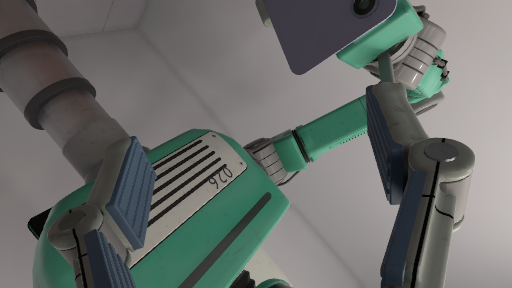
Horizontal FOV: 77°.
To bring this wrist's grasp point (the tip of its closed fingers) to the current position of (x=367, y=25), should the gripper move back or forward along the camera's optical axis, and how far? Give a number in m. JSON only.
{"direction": "forward", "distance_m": 0.062}

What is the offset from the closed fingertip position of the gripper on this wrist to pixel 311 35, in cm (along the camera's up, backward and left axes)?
(7.2, -8.6, -3.8)

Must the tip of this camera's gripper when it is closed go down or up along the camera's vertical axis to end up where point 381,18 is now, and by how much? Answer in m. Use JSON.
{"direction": "up", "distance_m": 0.072}

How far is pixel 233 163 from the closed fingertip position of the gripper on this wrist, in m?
0.463

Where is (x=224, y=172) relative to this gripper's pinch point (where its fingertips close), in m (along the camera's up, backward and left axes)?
(-0.050, -0.433, 0.054)

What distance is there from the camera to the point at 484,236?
145.2cm

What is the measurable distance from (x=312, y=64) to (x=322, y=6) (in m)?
0.038

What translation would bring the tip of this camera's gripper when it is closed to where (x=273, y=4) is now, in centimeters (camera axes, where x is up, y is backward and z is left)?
(10.2, -10.7, -1.4)

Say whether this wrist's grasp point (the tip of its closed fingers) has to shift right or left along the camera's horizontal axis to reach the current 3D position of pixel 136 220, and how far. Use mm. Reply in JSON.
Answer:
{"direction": "left", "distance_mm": 39}

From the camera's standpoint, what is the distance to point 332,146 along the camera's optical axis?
27.94 inches

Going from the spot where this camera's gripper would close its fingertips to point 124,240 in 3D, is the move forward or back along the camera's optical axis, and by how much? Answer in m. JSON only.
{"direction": "back", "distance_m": 0.022}

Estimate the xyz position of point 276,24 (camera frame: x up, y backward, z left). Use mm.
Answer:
(86, -231, -15)

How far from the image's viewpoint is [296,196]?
6.228 feet

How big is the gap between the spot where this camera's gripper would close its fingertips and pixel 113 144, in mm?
56

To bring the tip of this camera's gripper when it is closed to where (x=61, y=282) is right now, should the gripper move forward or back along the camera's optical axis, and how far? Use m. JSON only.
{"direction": "forward", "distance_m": 0.229}

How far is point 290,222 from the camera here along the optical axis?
185.8 cm

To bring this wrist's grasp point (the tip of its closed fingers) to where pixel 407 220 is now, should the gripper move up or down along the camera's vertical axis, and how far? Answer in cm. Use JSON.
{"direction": "down", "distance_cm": 1.7}

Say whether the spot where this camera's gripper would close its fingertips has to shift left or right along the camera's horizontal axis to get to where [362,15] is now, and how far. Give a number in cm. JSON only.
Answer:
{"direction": "right", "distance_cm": 6.5}

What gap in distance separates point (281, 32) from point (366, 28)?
0.203ft
